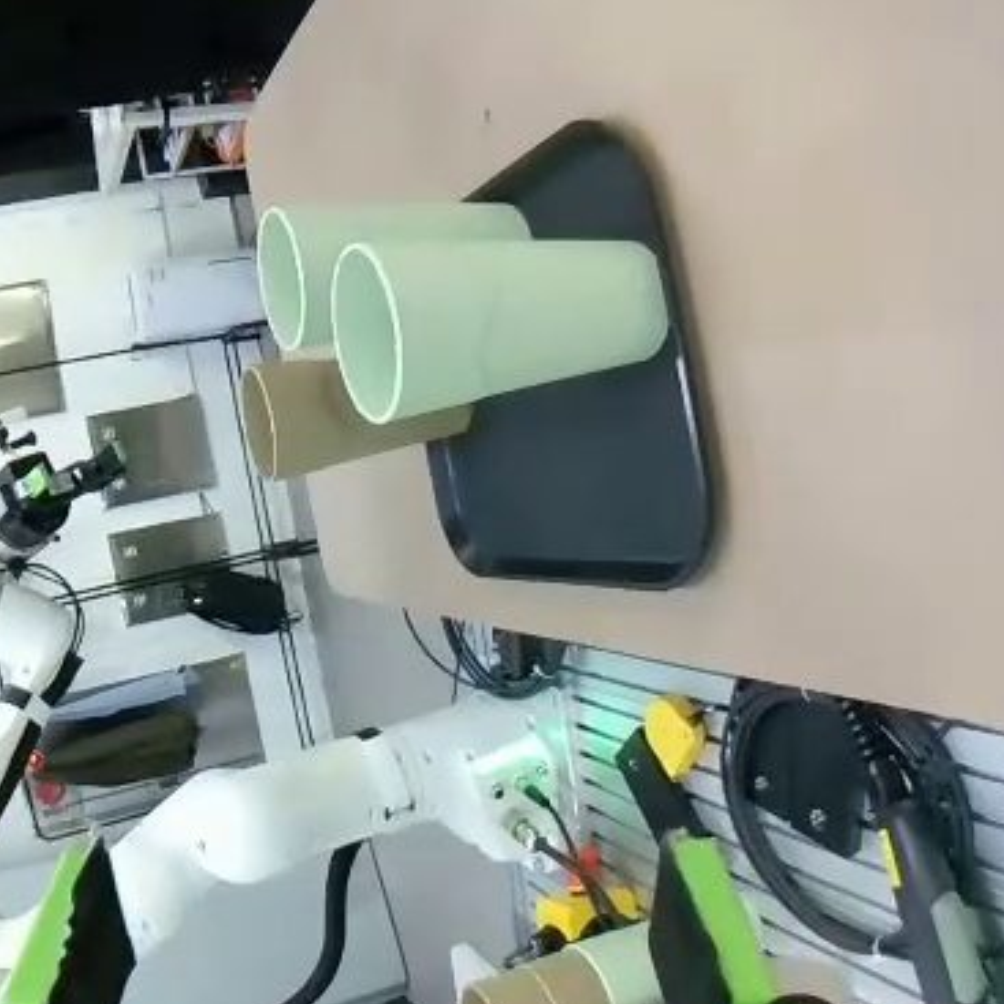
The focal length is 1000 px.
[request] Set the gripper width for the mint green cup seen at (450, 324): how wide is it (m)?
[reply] 0.071 meters
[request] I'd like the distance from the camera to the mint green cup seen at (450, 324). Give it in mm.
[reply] 433 millimeters
